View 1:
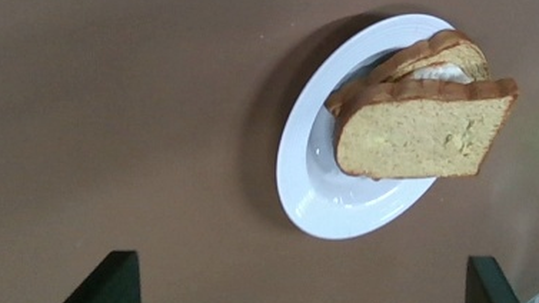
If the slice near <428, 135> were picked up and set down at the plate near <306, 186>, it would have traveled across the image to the left.
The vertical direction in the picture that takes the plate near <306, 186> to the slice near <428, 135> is up.
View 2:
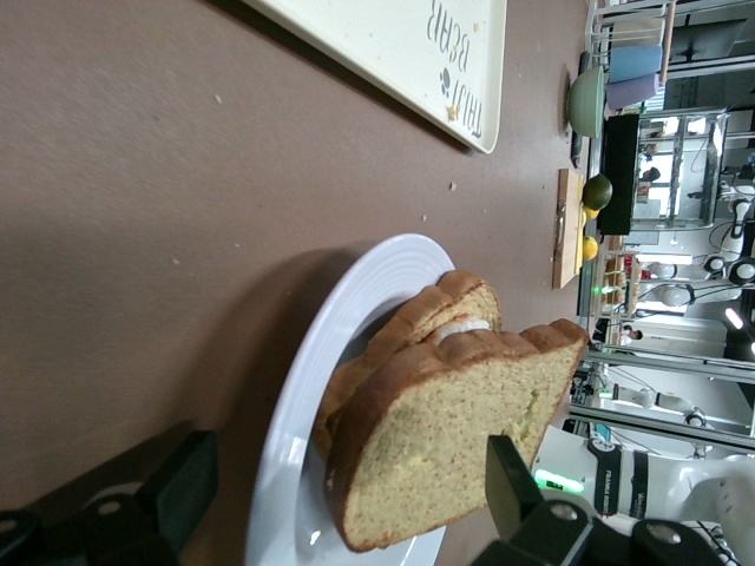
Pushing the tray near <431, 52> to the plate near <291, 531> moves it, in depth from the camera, closer
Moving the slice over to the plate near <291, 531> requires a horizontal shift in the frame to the left.
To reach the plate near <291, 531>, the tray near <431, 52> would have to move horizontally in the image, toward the left.
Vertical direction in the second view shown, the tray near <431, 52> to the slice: down.
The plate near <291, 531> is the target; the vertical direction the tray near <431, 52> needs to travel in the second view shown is down.
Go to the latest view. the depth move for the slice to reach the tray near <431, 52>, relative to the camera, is farther
